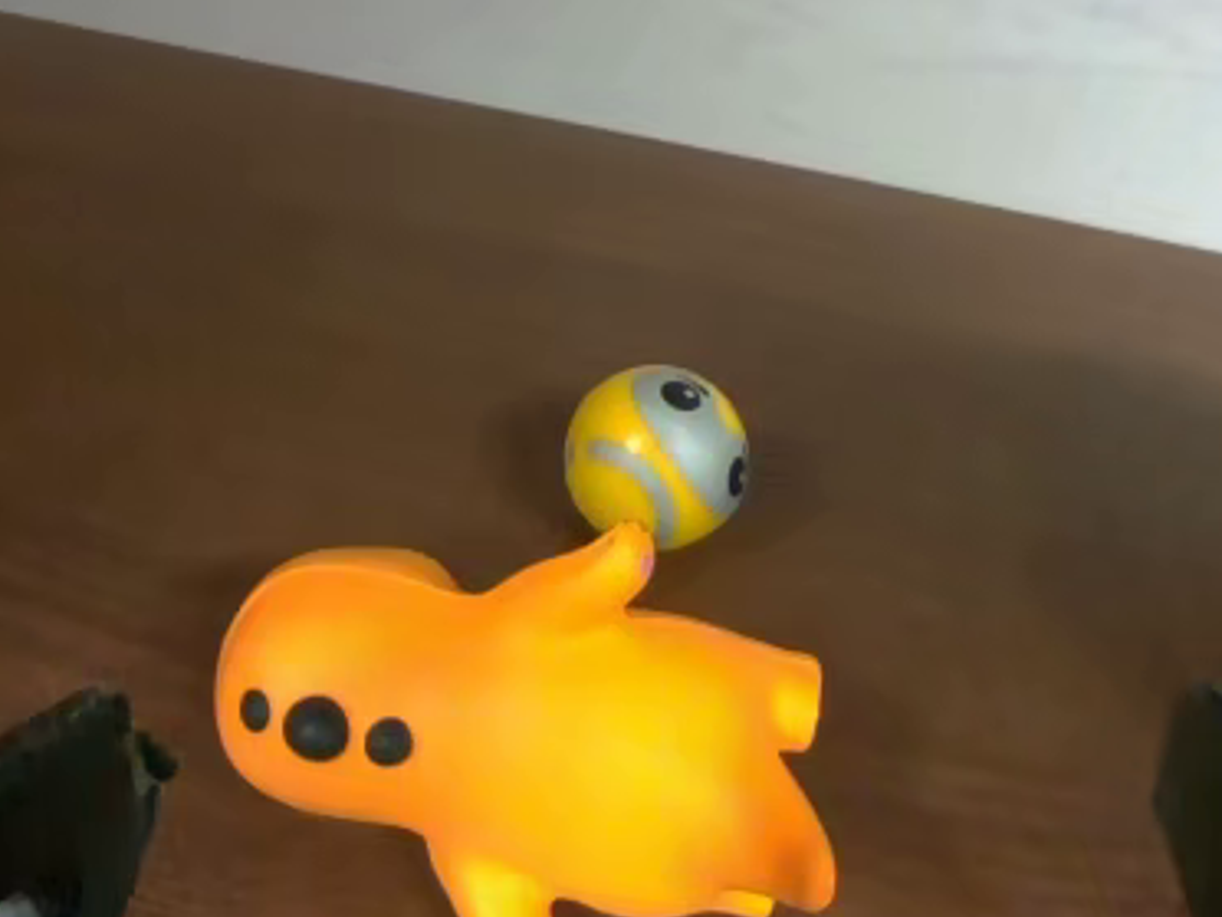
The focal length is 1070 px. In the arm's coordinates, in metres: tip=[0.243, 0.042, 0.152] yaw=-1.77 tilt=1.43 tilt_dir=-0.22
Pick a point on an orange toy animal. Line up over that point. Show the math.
Orange toy animal: pixel (540, 724)
Where the gripper would land: below the image
Gap right in the image ≈ -0.012 m
Gap up in the image ≈ 0.077 m
Image right, in the arm's axes = (cos(yaw), sin(yaw)) = (cos(-1.77), sin(-1.77)) = (-0.198, -0.980)
Image up, in the arm's axes = (-sin(yaw), cos(yaw)) = (0.980, -0.198)
Move = gap right * image right + gap up * image up = -0.012 * (-0.198, -0.980) + 0.077 * (0.980, -0.198) = (0.078, -0.003) m
Target = tip + move = (0.243, 0.042) + (0.078, -0.003) = (0.321, 0.039) m
Length of the move = sqrt(0.078^2 + (-0.003)^2) = 0.078 m
Lined up before moving (within 0.02 m)? 0.078 >= 0.02, so no
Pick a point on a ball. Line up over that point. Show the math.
Ball: pixel (655, 438)
Where the gripper would land: below the image
Gap right in the image ≈ 0.011 m
Gap up in the image ≈ 0.182 m
Image right, in the arm's axes = (cos(yaw), sin(yaw)) = (cos(-1.77), sin(-1.77)) = (-0.198, -0.980)
Image up, in the arm's axes = (-sin(yaw), cos(yaw)) = (0.980, -0.198)
Move = gap right * image right + gap up * image up = 0.011 * (-0.198, -0.980) + 0.182 * (0.980, -0.198) = (0.176, -0.047) m
Target = tip + move = (0.243, 0.042) + (0.176, -0.047) = (0.419, -0.005) m
Length of the move = sqrt(0.176^2 + (-0.047)^2) = 0.182 m
Lined up before moving (within 0.02 m)? 0.182 >= 0.02, so no
